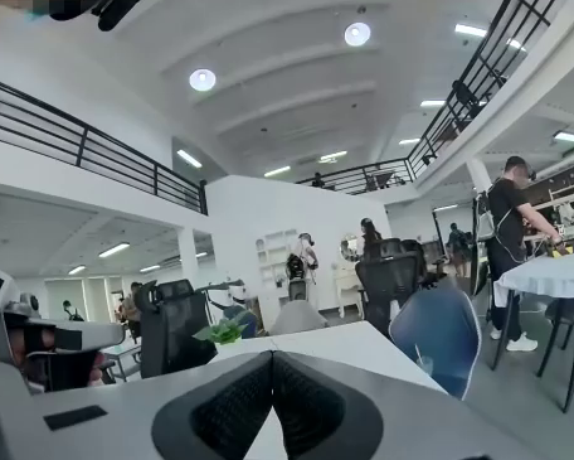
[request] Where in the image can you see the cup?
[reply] (424, 359)
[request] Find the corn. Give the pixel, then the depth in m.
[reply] corn not found
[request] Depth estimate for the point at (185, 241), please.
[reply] 3.40 m
